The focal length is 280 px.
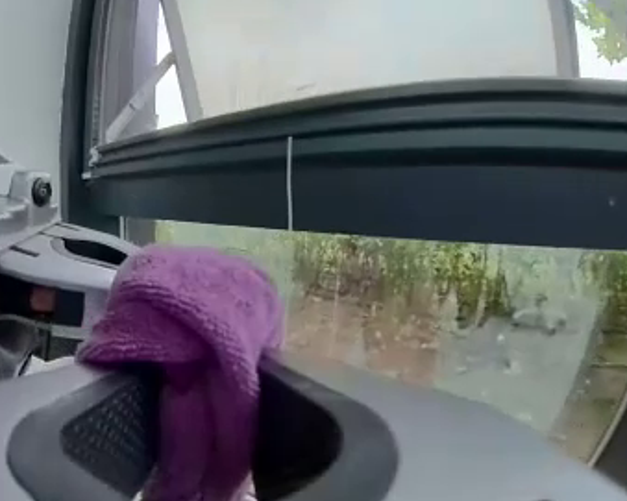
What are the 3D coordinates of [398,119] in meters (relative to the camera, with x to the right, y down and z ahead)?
(0.077, -0.106, 0.229)

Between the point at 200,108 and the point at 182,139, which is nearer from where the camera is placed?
the point at 182,139

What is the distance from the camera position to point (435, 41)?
0.343 meters

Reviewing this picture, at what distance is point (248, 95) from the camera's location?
0.456 meters

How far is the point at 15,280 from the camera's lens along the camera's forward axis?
83mm

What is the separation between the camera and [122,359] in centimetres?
6.9

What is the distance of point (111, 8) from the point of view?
320mm

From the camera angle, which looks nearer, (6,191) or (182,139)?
(6,191)

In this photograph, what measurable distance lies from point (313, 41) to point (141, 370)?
1.645 feet

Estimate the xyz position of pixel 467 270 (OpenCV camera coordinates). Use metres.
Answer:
(0.193, 0.028, 0.362)

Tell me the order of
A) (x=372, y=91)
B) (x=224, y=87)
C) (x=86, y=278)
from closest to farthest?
(x=86, y=278) → (x=372, y=91) → (x=224, y=87)

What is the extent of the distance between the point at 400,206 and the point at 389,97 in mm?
94

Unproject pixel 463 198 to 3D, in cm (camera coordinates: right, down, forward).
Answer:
(12.8, -3.9, 24.0)

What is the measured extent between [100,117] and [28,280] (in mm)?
458

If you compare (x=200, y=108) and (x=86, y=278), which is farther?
(x=200, y=108)

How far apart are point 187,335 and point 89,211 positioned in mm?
518

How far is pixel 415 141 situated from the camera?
229mm

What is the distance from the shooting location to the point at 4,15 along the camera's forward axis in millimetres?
169

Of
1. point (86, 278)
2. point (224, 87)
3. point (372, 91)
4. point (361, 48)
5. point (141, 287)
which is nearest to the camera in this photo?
point (141, 287)

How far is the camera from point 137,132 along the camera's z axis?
1.522 feet

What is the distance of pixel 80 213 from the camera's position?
397mm

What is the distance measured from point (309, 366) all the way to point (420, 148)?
0.203 meters

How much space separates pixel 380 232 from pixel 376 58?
0.946 feet
